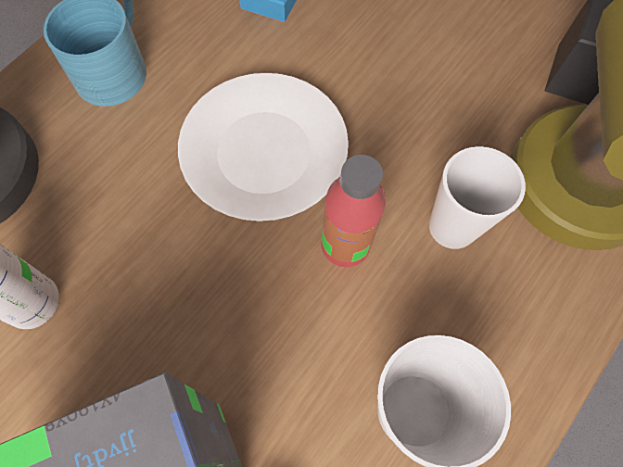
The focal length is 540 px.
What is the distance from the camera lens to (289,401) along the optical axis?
18.64 inches

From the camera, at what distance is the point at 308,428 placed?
0.466 m

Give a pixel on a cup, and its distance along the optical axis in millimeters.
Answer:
[477, 192], 511 millimeters

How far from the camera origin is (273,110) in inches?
22.81

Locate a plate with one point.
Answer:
(262, 146)

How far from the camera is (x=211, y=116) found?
1.857ft

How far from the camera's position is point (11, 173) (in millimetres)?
512

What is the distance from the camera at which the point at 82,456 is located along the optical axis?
0.852 feet

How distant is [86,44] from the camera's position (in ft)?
1.944

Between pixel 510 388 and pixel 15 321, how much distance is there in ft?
1.424

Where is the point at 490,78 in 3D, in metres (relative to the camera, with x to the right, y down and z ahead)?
(0.195, -0.169, 0.606)

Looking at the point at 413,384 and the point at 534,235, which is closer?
the point at 413,384

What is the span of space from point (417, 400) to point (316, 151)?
0.258 metres

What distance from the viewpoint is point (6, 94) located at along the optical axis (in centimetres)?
58.8

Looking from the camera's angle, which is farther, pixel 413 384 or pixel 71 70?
pixel 71 70

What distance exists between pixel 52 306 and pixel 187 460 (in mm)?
290

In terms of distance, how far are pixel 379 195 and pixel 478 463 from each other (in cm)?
19.7

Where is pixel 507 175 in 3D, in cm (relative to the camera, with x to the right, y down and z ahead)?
(16.4, -4.9, 46.8)
